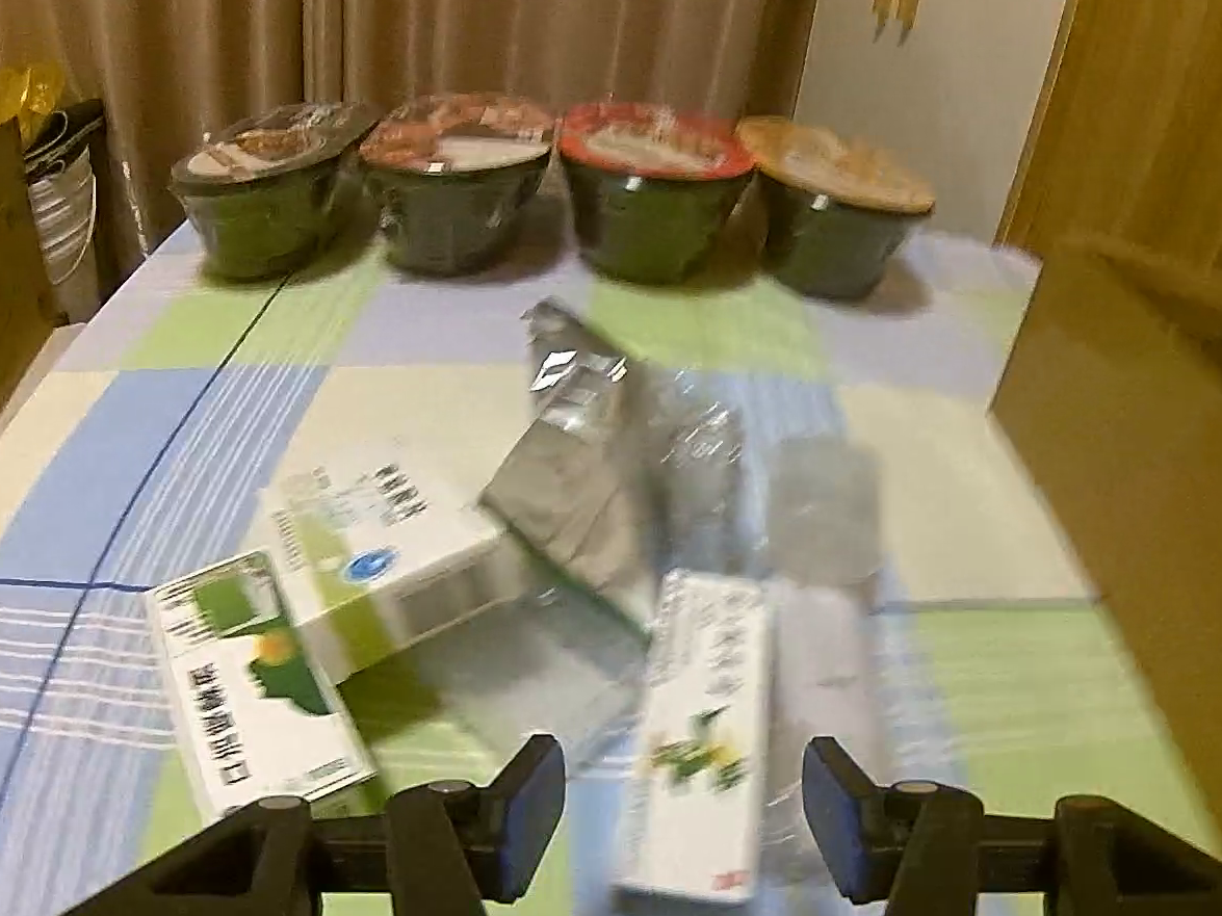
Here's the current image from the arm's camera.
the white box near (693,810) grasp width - 4.0 cm
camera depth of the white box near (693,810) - 22.0 cm
